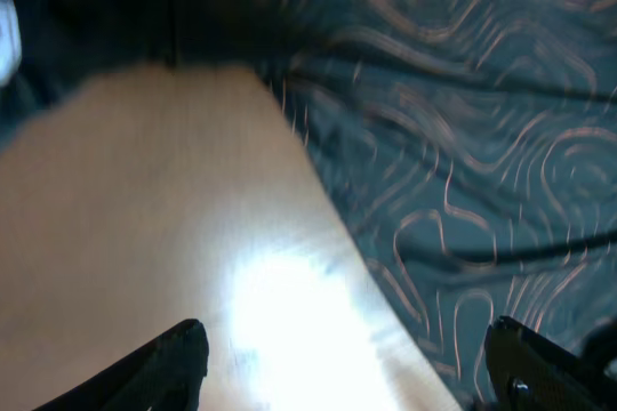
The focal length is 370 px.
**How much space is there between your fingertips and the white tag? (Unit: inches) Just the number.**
9.1

